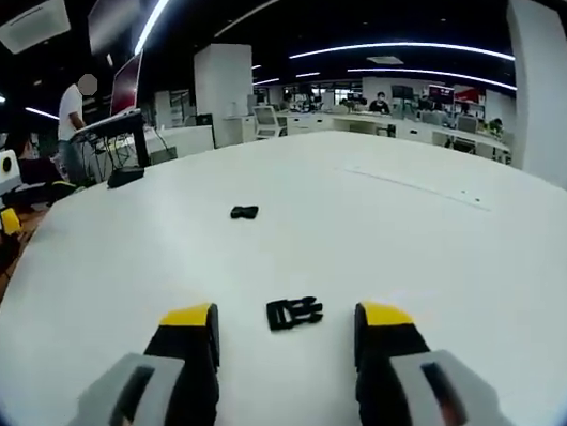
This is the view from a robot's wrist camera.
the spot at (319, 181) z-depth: 34.6 cm
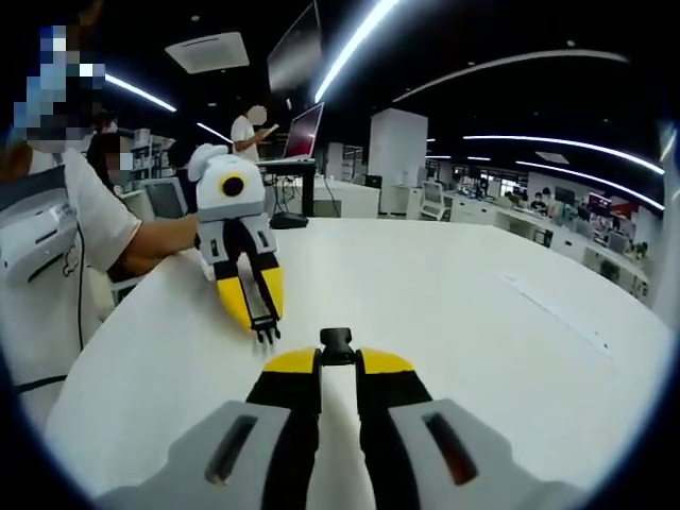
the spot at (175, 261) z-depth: 30.6 cm
